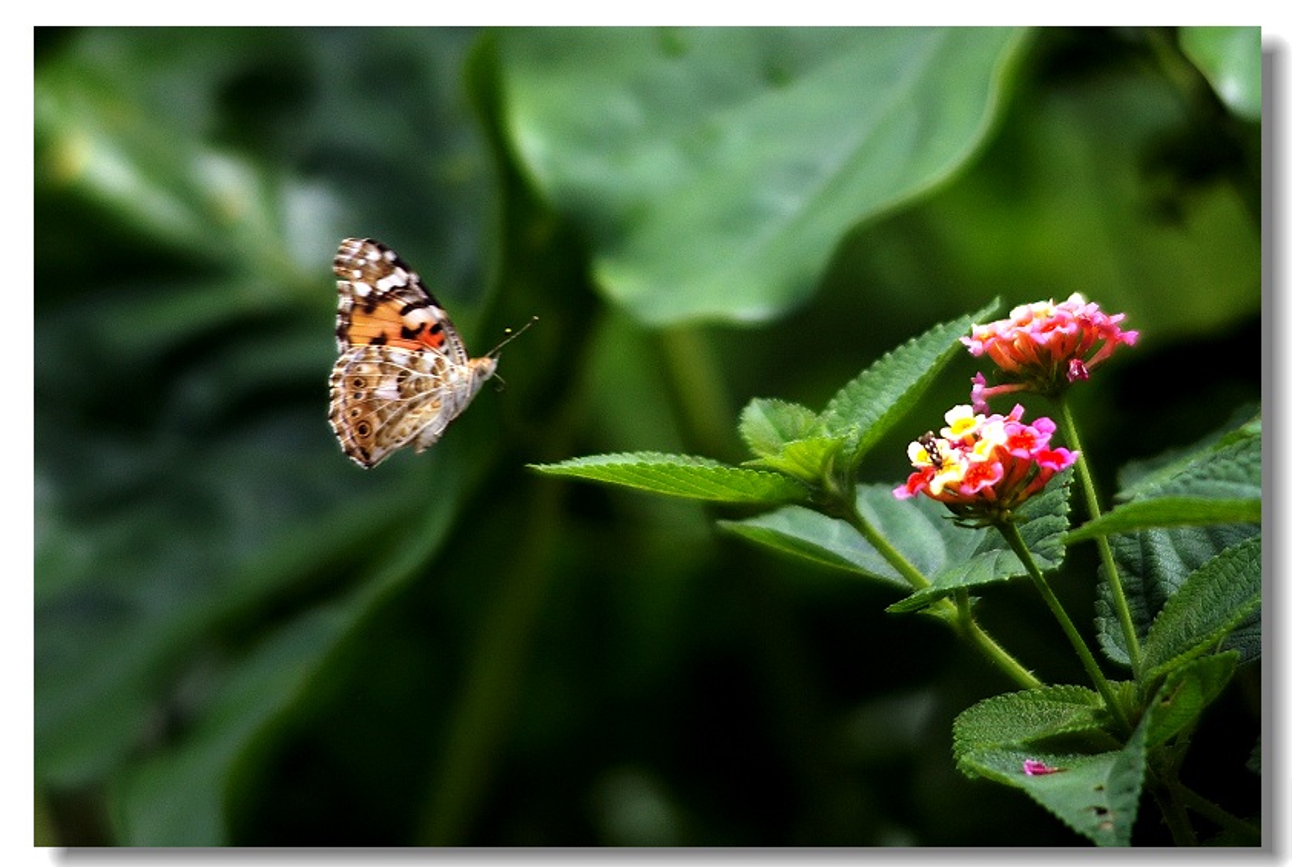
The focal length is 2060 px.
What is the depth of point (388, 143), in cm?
64.8
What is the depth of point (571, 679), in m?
0.621
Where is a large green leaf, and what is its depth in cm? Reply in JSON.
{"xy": [743, 148], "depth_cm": 51.7}
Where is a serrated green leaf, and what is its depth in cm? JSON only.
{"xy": [680, 476], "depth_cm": 32.4}
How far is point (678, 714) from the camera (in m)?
0.608
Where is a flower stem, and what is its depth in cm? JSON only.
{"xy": [1100, 539], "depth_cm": 32.8}
